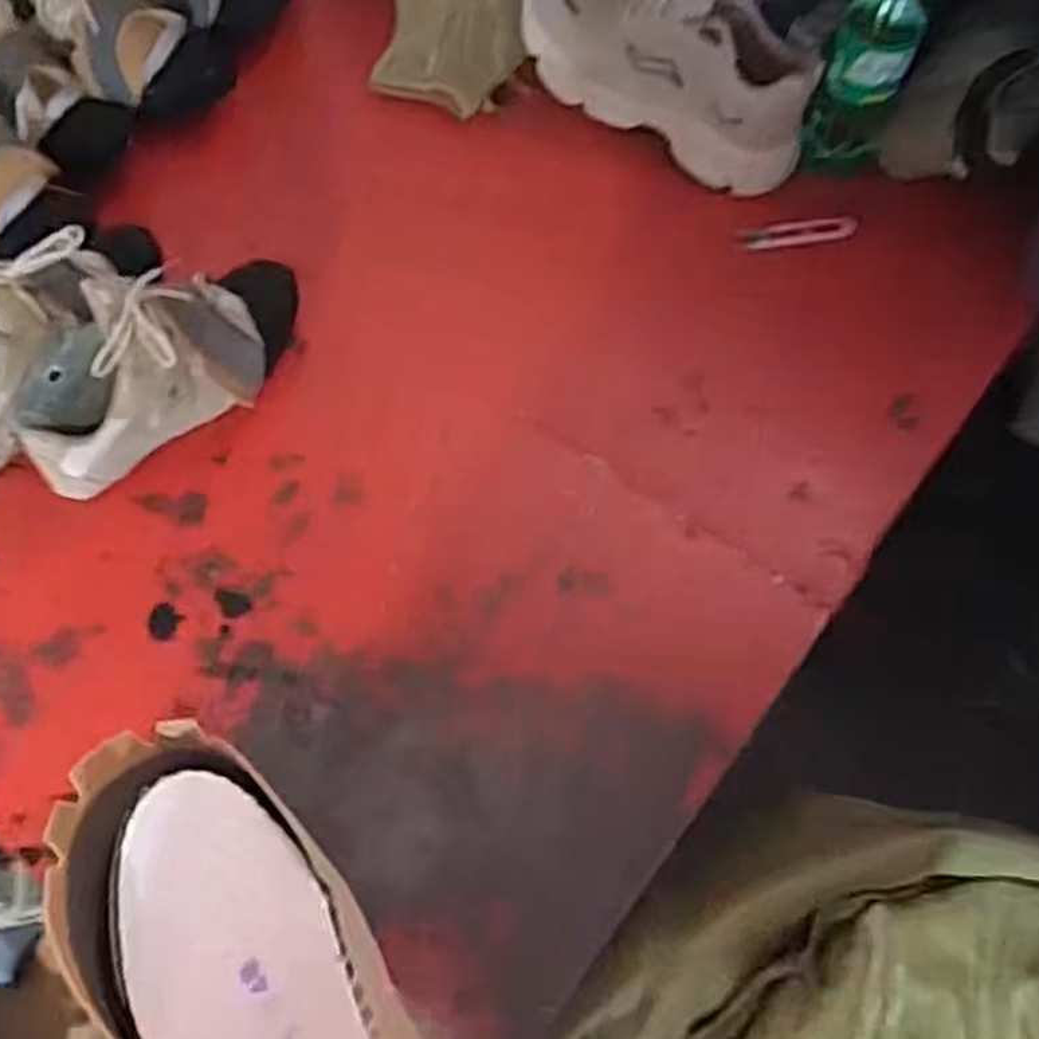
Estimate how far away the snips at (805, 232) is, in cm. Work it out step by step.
Endpoints: (739, 240), (858, 227)
Real size ≈ 10.8 cm
Size in the image = √((858 − 739)² + (240 − 227)²) = 120 px
Focal length ≈ 1060 px
Distance = focal length × real size ÷ size in the image = 1060 × 10.8 ÷ 120 = 95.4 cm
